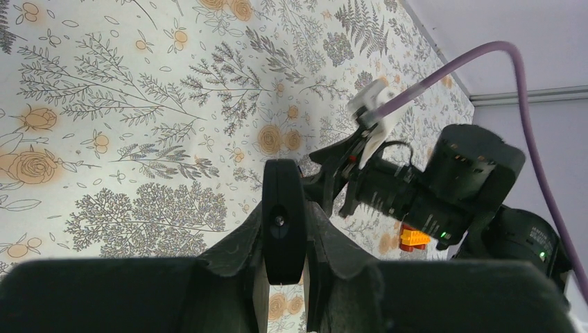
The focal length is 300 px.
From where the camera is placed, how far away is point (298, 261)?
94 millimetres

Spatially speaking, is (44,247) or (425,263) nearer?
(425,263)

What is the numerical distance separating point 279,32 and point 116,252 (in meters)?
0.32

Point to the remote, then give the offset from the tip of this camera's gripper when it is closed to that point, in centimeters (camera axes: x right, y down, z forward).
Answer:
[282,209], offset (-0.2, -0.6, -5.5)

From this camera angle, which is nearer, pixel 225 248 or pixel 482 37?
pixel 225 248

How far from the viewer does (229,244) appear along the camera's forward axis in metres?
0.09

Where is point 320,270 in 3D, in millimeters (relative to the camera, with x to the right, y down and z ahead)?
(5, 22, 65)

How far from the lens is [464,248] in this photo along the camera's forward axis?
0.903ft

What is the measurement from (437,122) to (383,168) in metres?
0.52

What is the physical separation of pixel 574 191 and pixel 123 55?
3.213 feet

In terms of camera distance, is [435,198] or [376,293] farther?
[435,198]

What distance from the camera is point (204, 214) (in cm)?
34.0

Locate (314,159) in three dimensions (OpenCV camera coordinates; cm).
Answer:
(2.7, -1.4, 42.6)

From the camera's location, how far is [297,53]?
415mm

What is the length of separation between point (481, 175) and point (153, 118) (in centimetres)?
30.5

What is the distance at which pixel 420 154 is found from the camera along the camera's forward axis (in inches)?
27.34

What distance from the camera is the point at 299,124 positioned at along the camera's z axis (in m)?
0.43

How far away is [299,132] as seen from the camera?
1.412 ft
